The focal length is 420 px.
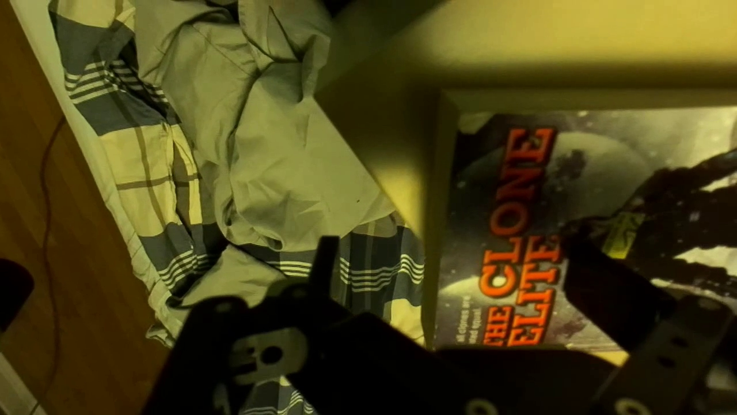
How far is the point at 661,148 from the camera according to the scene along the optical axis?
134mm

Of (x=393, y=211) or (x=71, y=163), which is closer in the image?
(x=393, y=211)

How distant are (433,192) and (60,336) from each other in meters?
1.973

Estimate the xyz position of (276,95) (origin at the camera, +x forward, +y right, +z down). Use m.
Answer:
(0.447, -0.100, -0.121)

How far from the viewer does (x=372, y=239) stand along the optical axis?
2.009 ft

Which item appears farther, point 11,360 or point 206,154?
point 11,360

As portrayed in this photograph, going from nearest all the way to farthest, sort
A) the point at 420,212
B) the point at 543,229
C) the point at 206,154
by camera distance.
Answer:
the point at 543,229 < the point at 420,212 < the point at 206,154

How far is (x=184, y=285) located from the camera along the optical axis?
26.70 inches

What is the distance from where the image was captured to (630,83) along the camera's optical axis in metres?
0.150

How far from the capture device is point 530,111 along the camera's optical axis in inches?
4.96

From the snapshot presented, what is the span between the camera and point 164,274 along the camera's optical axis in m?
0.673

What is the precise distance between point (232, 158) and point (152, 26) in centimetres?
17.4

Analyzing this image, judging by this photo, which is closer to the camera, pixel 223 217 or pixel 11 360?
pixel 223 217

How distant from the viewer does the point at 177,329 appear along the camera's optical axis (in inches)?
29.94

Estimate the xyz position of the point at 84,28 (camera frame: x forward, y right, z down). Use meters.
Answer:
(0.484, -0.328, -0.207)

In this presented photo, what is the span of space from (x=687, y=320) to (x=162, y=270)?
701 millimetres

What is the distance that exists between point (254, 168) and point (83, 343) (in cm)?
162.5

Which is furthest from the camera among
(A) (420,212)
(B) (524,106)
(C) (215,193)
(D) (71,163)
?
(D) (71,163)

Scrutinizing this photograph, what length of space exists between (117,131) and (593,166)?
607 mm

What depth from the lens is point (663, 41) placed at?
5.61 inches

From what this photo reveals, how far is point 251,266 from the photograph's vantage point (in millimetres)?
628

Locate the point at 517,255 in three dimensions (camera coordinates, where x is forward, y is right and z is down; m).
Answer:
(0.154, 0.053, 0.017)

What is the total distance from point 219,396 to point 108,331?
6.159ft
